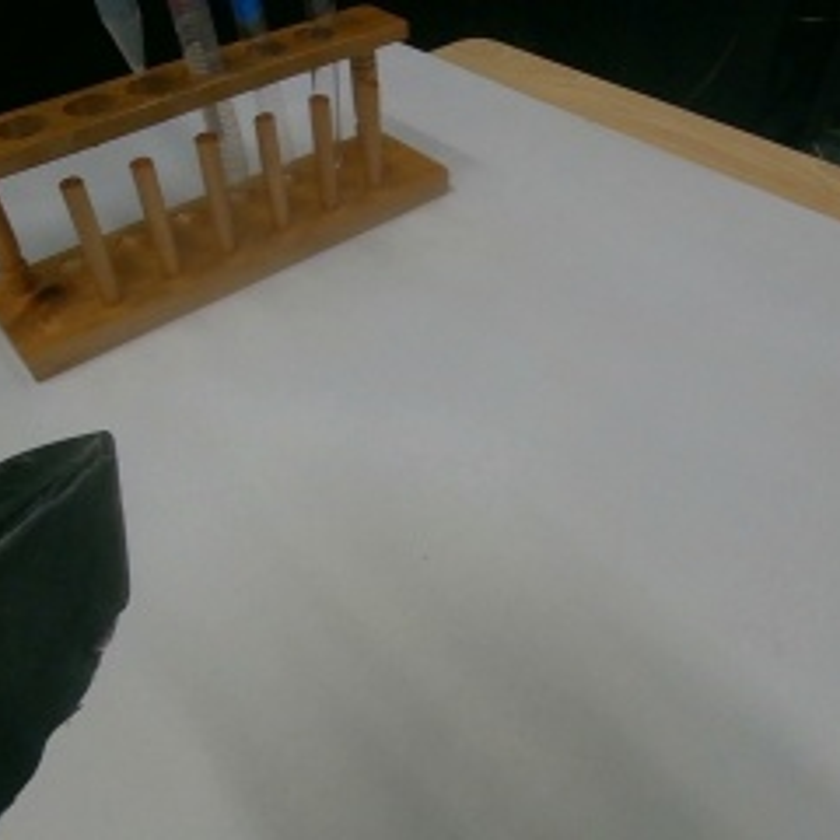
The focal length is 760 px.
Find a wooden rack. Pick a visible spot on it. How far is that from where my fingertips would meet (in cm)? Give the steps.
Where the fingertips would meet: at (475, 464), depth ≈ 11.2 cm
Wooden rack: at (75, 302), depth ≈ 34.5 cm
Ahead = object depth - fingertip depth = 34.5 - 11.2 = 23.3 cm
Right of the fingertips ≈ -16.4 cm
Down from the fingertips ≈ -6.0 cm
Distance = √(ahead² + right² + down²) = √(23.3² + (-16.4)² + (-6.0)²) = 29.1 cm
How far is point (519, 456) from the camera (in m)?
0.29
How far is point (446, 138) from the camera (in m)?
0.48
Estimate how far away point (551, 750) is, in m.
0.22
